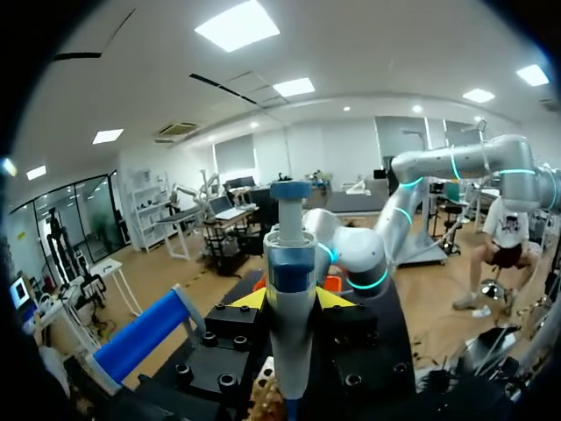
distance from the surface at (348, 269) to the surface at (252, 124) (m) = 4.82
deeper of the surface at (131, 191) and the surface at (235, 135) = surface at (235, 135)
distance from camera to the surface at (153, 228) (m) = 3.69
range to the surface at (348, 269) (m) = 0.34
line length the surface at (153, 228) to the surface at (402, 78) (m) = 5.98
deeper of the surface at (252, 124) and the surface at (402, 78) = surface at (252, 124)
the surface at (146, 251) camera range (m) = 3.41
